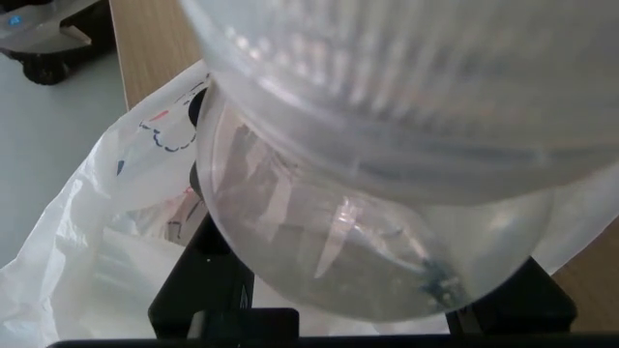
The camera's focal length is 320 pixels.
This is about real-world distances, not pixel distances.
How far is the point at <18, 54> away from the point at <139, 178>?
approximately 137.7 centimeters
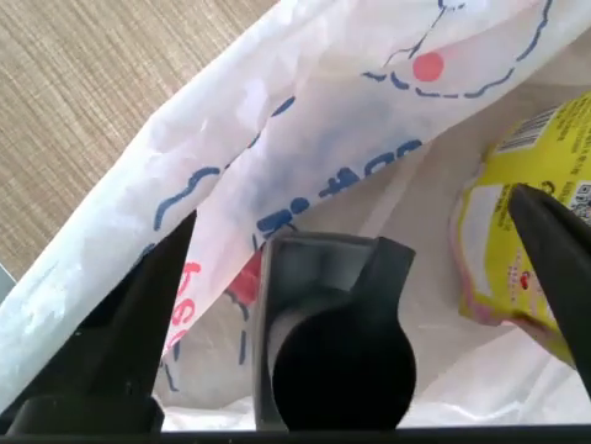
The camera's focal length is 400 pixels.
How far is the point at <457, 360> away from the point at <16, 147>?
approximately 25.0 centimeters
